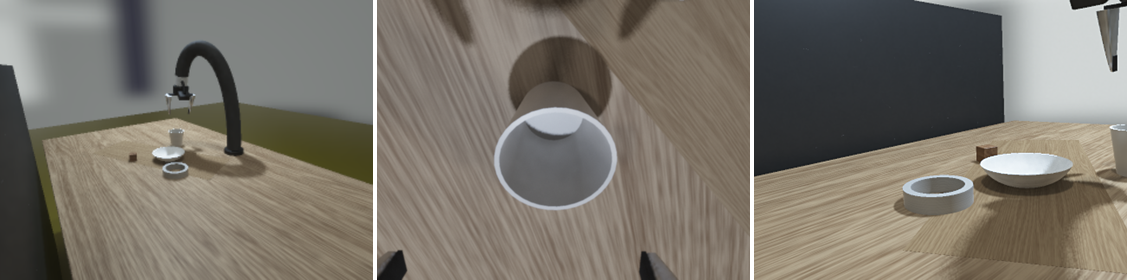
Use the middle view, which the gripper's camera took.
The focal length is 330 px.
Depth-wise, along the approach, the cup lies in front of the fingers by 5.9 inches.
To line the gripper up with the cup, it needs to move 0.3 inches to the right.
